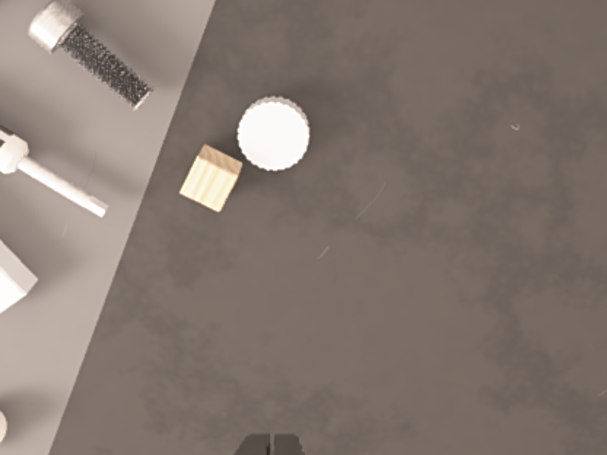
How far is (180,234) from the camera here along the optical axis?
0.416 m

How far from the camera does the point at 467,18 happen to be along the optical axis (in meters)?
0.364

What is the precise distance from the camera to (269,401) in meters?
0.457

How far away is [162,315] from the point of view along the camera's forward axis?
1.431 feet

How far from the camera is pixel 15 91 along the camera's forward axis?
1.271 ft

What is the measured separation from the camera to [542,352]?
0.436 metres

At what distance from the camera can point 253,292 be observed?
0.428 m

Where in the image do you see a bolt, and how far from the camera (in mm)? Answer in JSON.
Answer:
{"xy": [85, 48], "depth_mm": 359}

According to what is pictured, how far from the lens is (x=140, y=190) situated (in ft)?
1.332

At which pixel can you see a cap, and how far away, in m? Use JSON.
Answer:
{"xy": [273, 133], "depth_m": 0.378}

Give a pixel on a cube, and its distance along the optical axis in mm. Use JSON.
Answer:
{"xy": [212, 178], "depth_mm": 379}
